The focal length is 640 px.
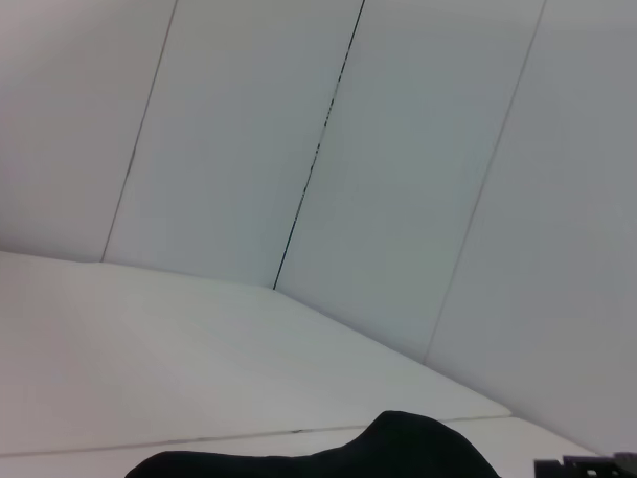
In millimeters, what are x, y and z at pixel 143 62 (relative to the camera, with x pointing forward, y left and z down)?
(966, 264, -267)

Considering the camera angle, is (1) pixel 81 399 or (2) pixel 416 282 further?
(2) pixel 416 282

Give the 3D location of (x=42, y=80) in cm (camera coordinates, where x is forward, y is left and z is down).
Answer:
(87.4, 37.7, -21.7)

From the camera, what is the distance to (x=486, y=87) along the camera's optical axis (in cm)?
103.7

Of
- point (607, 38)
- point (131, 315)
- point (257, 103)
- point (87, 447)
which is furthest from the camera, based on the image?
point (257, 103)

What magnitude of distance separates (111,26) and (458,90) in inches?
21.82

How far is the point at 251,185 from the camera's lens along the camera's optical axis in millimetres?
1162

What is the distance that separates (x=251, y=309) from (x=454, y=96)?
0.488 meters

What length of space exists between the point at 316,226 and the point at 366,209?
4.70 inches

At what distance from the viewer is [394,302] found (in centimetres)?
109.1

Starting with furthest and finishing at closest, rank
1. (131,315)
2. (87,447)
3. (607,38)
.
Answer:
(607,38) → (131,315) → (87,447)

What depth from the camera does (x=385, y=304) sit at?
43.36 inches

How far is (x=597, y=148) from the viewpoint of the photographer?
914mm

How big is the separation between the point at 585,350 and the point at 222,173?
63.9 centimetres

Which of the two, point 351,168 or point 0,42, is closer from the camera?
point 0,42

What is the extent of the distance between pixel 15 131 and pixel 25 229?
14.0cm

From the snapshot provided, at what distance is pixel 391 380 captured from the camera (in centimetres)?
87.9

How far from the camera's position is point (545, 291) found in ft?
3.058

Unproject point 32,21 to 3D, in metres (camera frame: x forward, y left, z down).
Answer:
(0.848, 0.378, -0.289)

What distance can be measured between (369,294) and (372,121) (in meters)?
0.318

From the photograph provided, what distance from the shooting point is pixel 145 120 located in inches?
39.10

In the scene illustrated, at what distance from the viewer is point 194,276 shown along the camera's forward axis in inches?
44.54

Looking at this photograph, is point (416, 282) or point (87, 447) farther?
point (416, 282)
